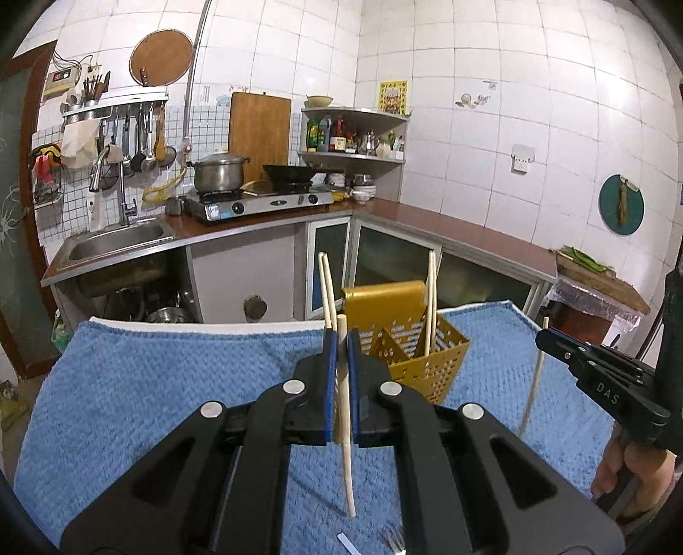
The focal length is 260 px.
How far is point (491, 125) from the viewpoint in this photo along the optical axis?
125.7 centimetres

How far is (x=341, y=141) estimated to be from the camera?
1631 mm

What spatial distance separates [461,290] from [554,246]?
73.7cm

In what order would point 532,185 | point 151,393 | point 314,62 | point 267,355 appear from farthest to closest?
point 314,62, point 532,185, point 267,355, point 151,393

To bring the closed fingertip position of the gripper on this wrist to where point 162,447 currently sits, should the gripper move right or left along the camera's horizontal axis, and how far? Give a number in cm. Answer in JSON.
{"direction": "left", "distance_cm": 4.8}

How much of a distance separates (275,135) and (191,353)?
1552mm

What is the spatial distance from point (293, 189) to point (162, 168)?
0.753 m

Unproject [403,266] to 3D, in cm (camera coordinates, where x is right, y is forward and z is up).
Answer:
(32.7, 135.6, 3.3)

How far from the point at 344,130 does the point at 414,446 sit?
6.269ft

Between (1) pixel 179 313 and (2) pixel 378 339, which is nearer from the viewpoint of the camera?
(2) pixel 378 339

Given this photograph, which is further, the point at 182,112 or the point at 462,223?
the point at 462,223

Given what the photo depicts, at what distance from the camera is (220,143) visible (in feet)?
4.245

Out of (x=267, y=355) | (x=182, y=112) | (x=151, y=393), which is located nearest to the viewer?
(x=151, y=393)

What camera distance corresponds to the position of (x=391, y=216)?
1.419 meters

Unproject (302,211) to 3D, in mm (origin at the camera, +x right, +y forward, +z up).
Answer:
(-191, 1288, 306)

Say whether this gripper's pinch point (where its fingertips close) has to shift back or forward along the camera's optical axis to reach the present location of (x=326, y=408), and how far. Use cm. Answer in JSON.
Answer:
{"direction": "back", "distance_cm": 5.7}

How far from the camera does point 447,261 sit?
1.171 m

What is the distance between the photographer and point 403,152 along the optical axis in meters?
1.725

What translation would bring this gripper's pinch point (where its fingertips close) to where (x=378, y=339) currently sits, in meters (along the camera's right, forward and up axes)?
(0.047, 0.184, -0.047)

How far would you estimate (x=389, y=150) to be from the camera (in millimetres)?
1670

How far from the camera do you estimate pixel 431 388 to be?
0.907ft

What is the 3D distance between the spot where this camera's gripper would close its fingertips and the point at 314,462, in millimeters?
214

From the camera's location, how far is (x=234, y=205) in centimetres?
101.7

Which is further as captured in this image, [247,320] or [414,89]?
[414,89]

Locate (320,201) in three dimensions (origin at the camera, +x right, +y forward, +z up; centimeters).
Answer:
(-11.0, 136.6, 37.5)

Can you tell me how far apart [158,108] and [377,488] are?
159.8 cm

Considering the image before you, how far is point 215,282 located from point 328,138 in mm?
1223
